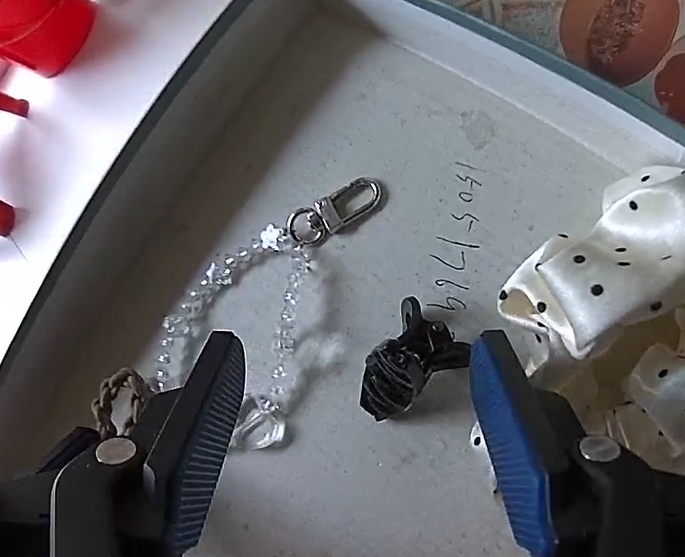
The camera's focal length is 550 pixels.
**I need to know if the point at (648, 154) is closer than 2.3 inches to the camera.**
no

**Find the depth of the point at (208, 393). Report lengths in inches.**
3.8 inches

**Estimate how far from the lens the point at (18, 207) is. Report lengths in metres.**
1.200 metres

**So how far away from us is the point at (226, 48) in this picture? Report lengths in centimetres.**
18.3 centimetres

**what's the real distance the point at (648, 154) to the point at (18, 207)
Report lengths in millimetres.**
1405 millimetres

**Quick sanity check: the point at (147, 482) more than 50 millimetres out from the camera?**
yes

